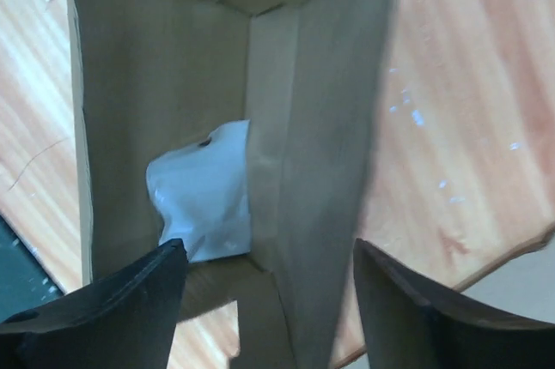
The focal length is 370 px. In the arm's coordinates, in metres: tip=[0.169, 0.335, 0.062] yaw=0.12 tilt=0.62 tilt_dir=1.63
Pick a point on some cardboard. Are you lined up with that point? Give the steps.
Cardboard: at (198, 63)
Going straight down, the gripper lands at: (254, 223)
Offset right in the picture: about -0.025 m
Offset up in the picture: about 0.076 m
Picture right, in the arm's axes = (cos(yaw), sin(yaw)) = (cos(0.12), sin(0.12)) = (0.993, 0.120)
Picture up, in the arm's axes = (-sin(yaw), cos(yaw)) = (-0.120, 0.993)
Move = offset right * picture right + offset up * picture up = -0.025 * (0.993, 0.120) + 0.076 * (-0.120, 0.993) = (-0.034, 0.072) m
Goal = tip + move = (0.169, 0.335) + (-0.034, 0.072) = (0.135, 0.407) m
Length of the move = sqrt((-0.034)^2 + 0.072^2) = 0.080 m
Lined up (within 0.02 m)? 0.080 >= 0.02, so no
